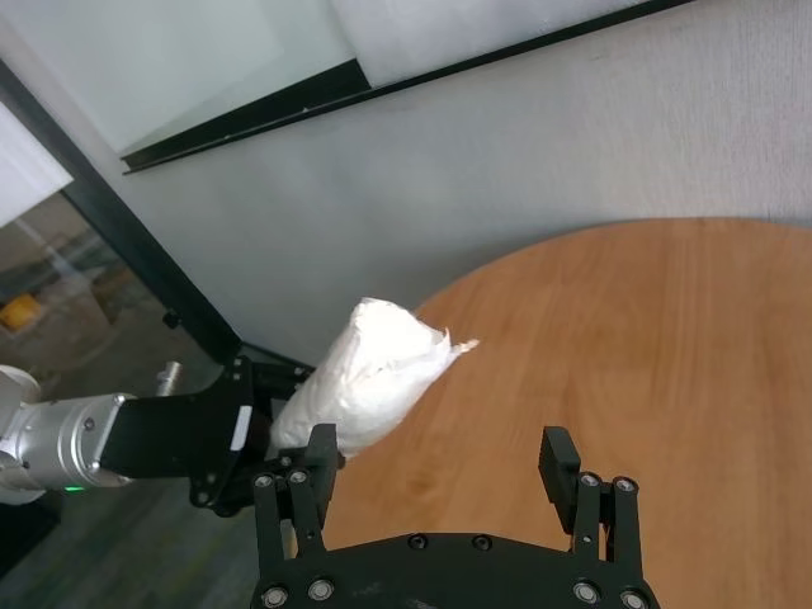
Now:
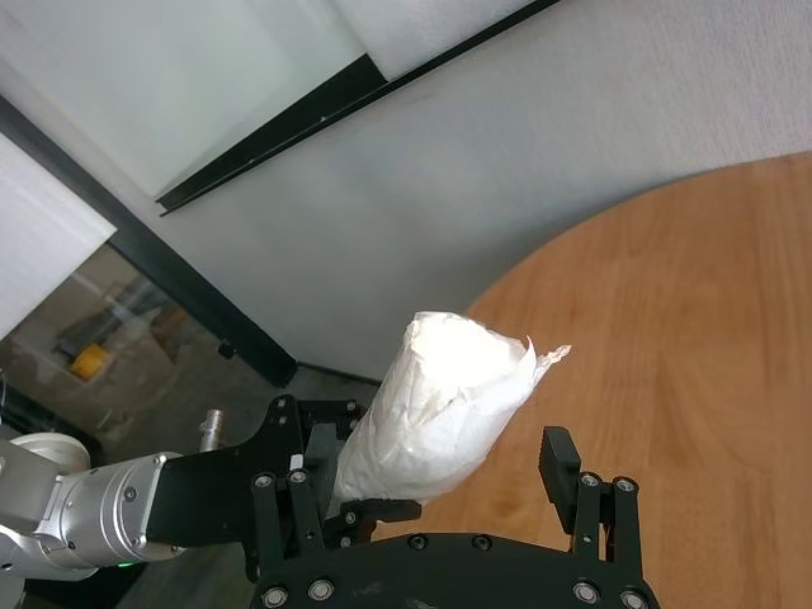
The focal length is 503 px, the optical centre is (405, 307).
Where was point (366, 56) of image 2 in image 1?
[354, 61]
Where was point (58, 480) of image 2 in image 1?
[21, 406]
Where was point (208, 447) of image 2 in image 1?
[165, 393]
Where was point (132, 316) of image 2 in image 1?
[73, 271]
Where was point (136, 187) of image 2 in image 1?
[102, 140]
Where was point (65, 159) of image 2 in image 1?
[27, 98]
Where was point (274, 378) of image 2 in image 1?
[216, 354]
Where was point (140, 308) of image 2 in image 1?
[83, 264]
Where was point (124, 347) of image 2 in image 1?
[60, 301]
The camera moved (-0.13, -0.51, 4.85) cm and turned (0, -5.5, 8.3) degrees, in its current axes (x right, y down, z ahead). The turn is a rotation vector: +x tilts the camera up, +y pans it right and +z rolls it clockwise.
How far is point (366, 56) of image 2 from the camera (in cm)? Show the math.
Match in image 1: (354, 61)
Lens distortion: small
Corrected for the turn = (354, 61) rotated by (0, 5.5, -8.3) degrees = (368, 69)
Disparity in y = 69 - 56 = 13 px
Pixels from centre = 69 - 307 = -238 px
Depth = (focal length · move down - pixels from centre · move ahead) / disparity = (503 · (-0.51) - (-238) · 4.85) / 13 = (-256.53 - (-1154.3)) / 13 = 897.77 / 13 = 69.1 cm
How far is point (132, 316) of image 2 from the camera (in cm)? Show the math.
Match in image 1: (73, 271)
Lens distortion: small
Corrected for the turn = (73, 271) rotated by (0, 5.5, -8.3) degrees = (137, 315)
Disparity in x = 137 - 132 = 5 px, too small to triangulate
Depth ≈ 367.4 cm
